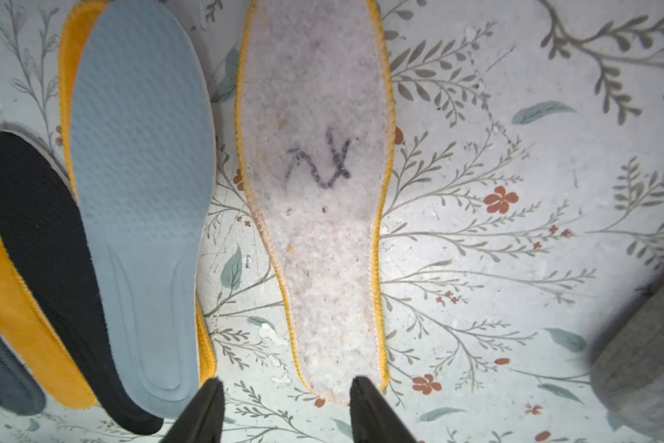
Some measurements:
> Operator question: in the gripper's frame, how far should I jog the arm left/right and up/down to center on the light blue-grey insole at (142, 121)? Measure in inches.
3.1 in left / 3.0 in up
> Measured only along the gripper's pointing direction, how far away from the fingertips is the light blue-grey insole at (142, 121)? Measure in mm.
approx. 90 mm
